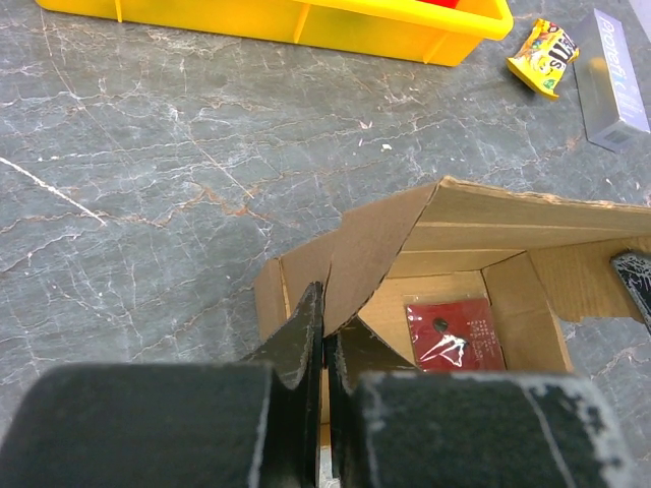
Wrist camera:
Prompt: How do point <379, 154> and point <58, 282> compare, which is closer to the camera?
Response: Point <58, 282>.

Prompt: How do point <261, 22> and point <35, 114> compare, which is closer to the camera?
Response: Point <35, 114>.

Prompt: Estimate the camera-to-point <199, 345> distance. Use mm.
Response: Roughly 224 millimeters.

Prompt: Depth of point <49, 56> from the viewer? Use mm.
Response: Roughly 250 millimeters.

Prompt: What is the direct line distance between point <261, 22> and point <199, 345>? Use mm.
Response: Roughly 233 millimeters.

